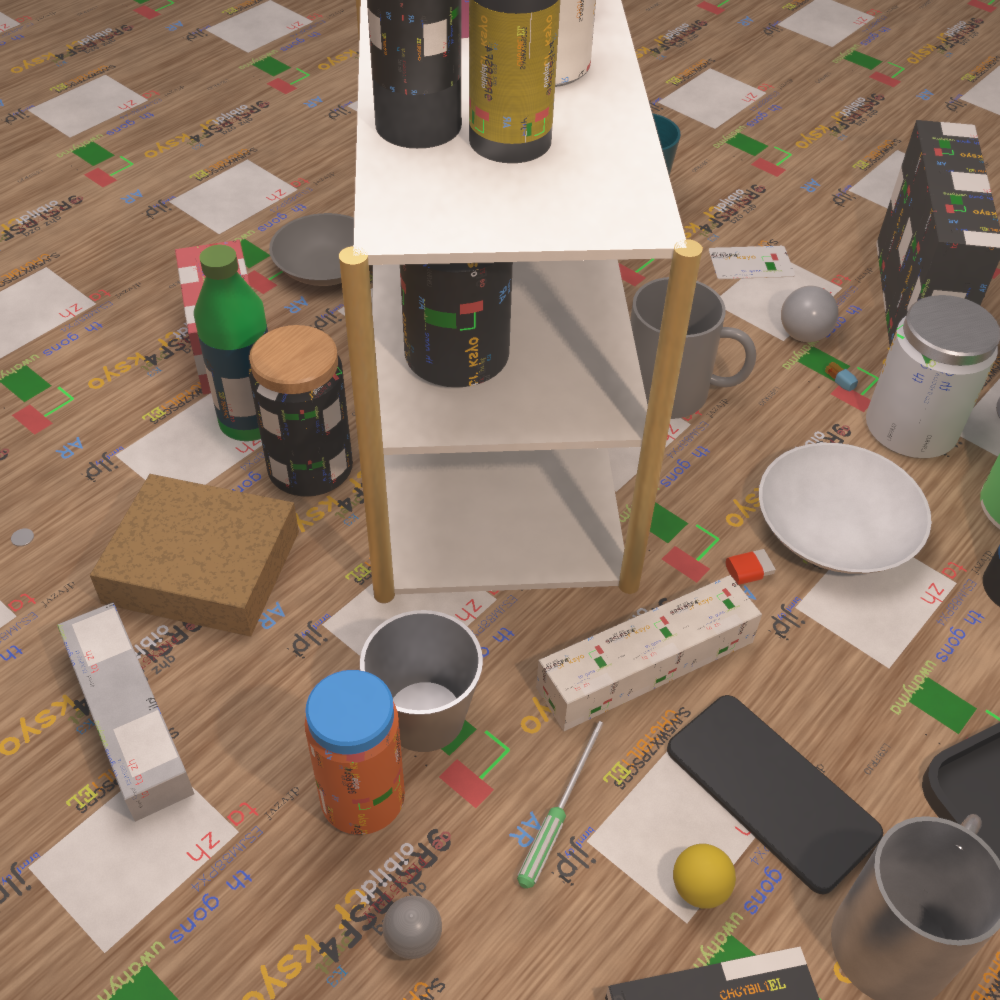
The distance from the camera to the box at x=938, y=222 is 108.0 centimetres.
Looking at point x=796, y=154 and the jar at x=301, y=410, the camera sits closer to the jar at x=301, y=410.
By my estimate, the ball at x=704, y=876 is 78.7 centimetres from the camera.
For point x=309, y=449 versus point x=343, y=347, the deeper object is point x=343, y=347.
The distance from point x=658, y=103 to the box at x=938, y=222 is 52.4 centimetres.
Measured from the camera, point x=795, y=299 sits behind point x=883, y=880 by 36.1 centimetres.
In this image, the depth of the cup at x=425, y=674 is roughly 91.8 centimetres.
The distance from the camera to point x=658, y=103 is 149.4 centimetres.
